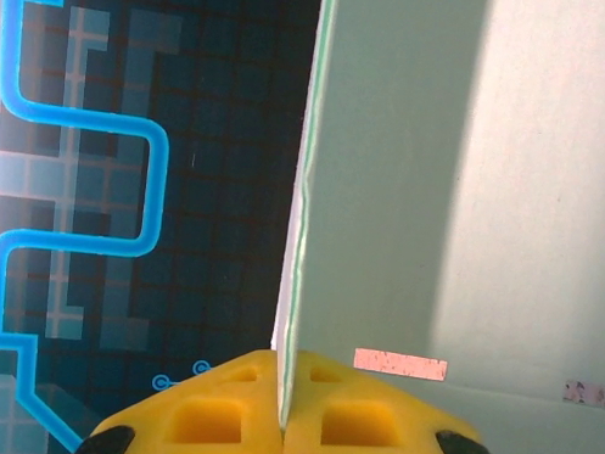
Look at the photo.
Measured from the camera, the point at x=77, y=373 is 46.4 centimeters away.
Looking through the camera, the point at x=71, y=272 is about 44.3 centimeters away.
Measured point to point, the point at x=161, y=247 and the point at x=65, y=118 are 14.8 centimeters apart.
